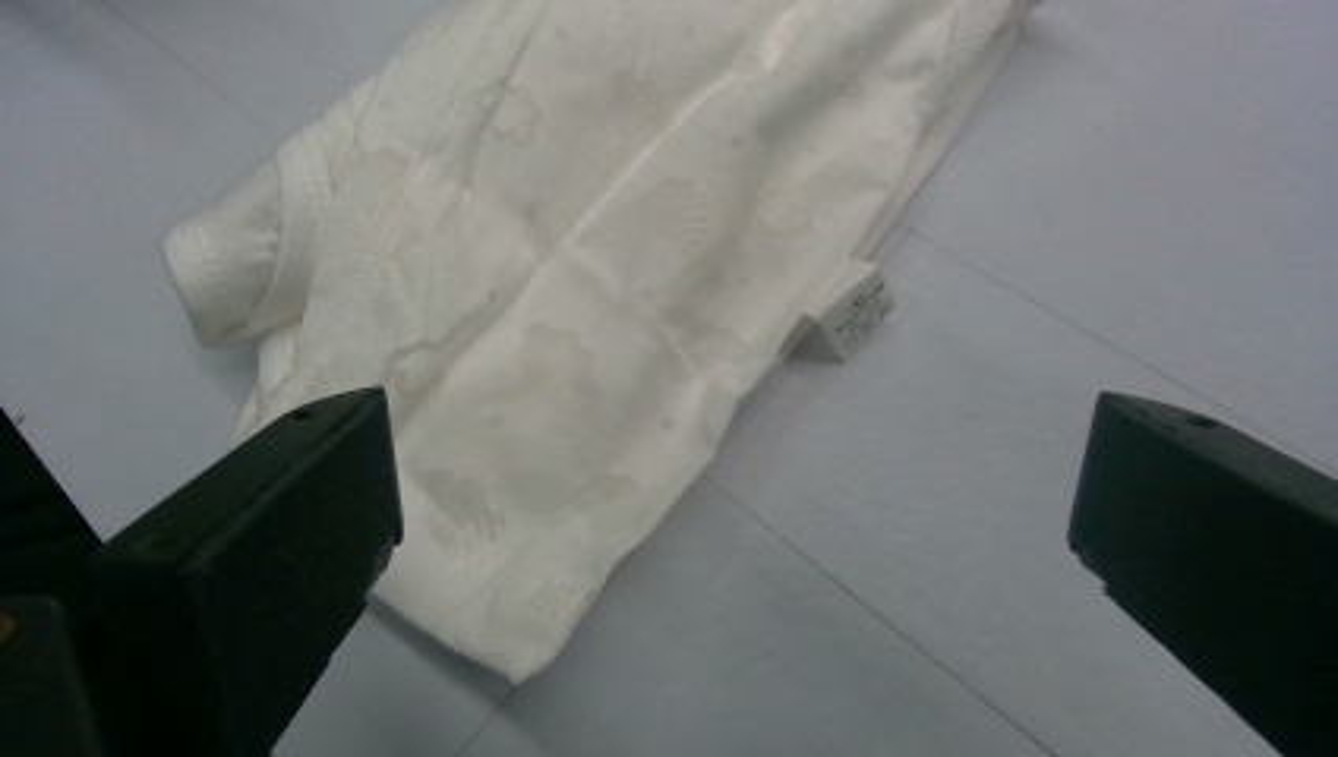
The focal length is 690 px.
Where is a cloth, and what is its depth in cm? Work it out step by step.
Pixel: (616, 269)
Edges: (395, 54), (778, 358)
Apparent size = √((778 − 395)² + (358 − 54)²) = 489 px
Physical size ≈ 11.9 cm
Distance = focal length × physical size / apparent size = 690 × 11.9 / 489 = 16.8 cm
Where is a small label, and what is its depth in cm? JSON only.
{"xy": [853, 313], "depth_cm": 17.2}
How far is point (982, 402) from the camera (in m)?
0.17
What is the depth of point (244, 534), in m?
0.06
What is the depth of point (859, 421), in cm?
16.9
